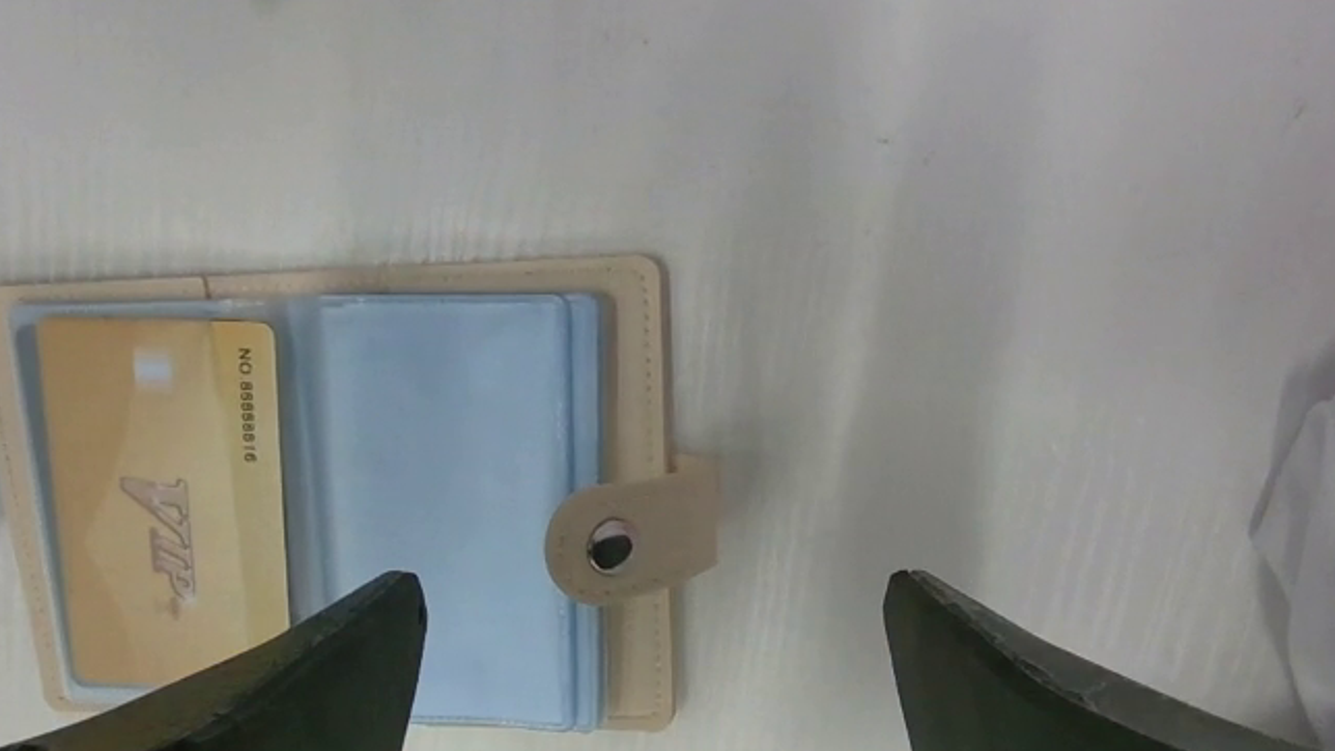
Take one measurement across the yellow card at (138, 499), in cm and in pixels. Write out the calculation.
Actual size ~ 5.3 cm
Opposite edges: (53, 505), (281, 490)
Size in the image = sqrt((281 - 53)**2 + (505 - 490)**2) = 228 px
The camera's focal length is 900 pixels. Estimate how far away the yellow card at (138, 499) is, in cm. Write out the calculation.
Depth = focal length * actual size / size in the image = 900 * 5.3 / 228 = 20.9 cm
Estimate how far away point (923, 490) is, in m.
0.19
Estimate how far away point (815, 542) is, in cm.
19.7
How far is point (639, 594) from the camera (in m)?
0.19
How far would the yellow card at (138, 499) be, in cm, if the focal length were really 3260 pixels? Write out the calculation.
Depth = focal length * actual size / size in the image = 3260 * 5.3 / 228 = 75.8 cm
